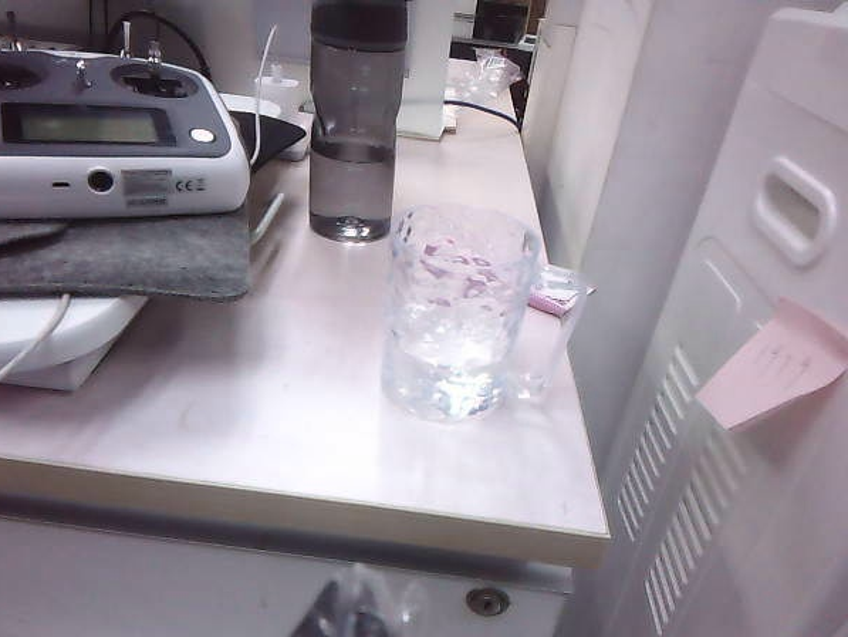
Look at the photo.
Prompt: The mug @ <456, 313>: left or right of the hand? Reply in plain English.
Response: With respect to the fingers, the mug @ <456, 313> is located on the right.

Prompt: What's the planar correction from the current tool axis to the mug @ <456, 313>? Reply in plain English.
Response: The in-plane displacement from the gripper axis to the mug @ <456, 313> amounts to 3.2 cm right and 6.1 cm down.

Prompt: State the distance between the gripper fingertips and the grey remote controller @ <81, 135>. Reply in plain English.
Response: The separation between the fingertips and the grey remote controller @ <81, 135> measures 34.4 cm.

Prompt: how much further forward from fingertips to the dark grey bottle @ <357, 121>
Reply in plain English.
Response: The approach-axis offset between the TCP and the dark grey bottle @ <357, 121> is 44.5 cm.

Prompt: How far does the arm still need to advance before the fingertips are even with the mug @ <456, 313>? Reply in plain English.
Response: Along the tool axis, the mug @ <456, 313> sits beyond the tool tip by 21.9 cm.

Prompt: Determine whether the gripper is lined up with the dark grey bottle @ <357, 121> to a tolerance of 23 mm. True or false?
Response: false

